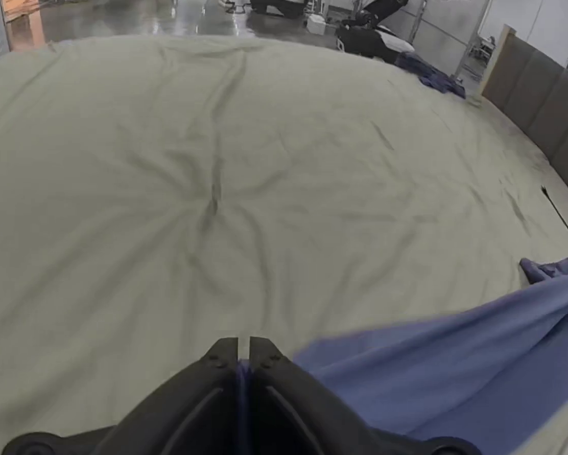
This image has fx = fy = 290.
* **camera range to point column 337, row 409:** 6.8 centimetres
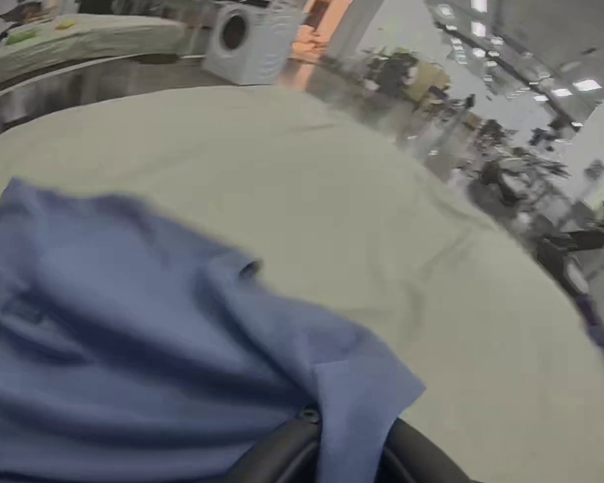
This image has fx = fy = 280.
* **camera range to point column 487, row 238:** 63.5 centimetres
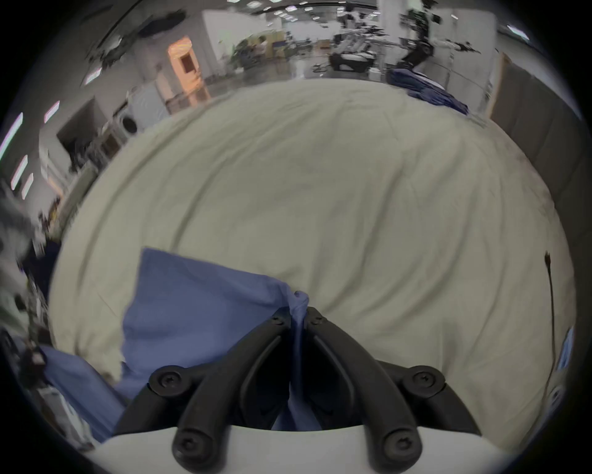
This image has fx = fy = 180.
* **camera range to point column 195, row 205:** 19.5 centimetres
